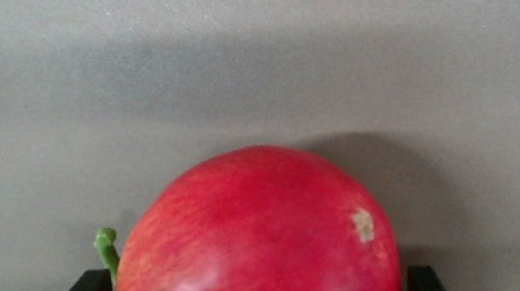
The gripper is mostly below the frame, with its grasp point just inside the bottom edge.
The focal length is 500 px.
(1) my fingertips and the red apple at (258, 277): how far apart, in inches?
Solution: 2.2
